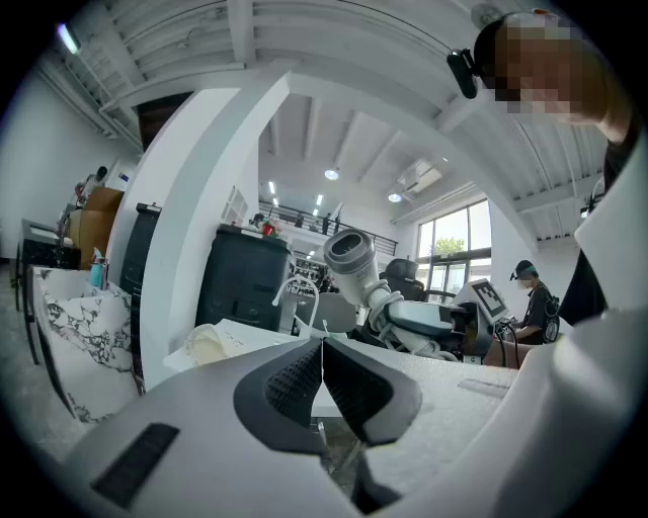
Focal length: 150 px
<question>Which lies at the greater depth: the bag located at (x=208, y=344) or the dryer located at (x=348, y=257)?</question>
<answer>bag</answer>
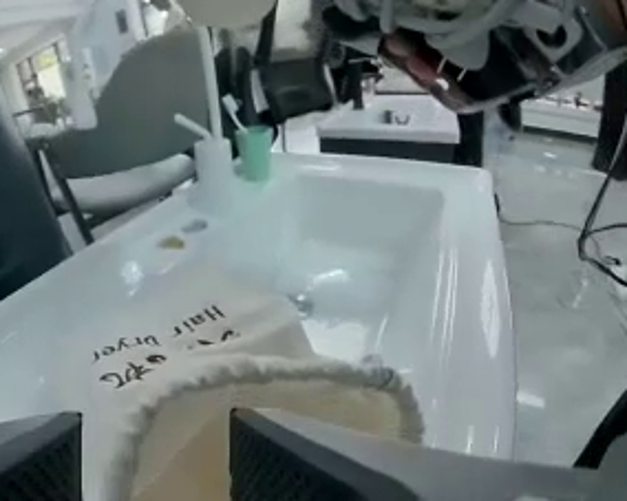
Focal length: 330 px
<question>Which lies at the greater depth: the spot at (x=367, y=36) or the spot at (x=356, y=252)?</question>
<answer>spot at (x=356, y=252)</answer>
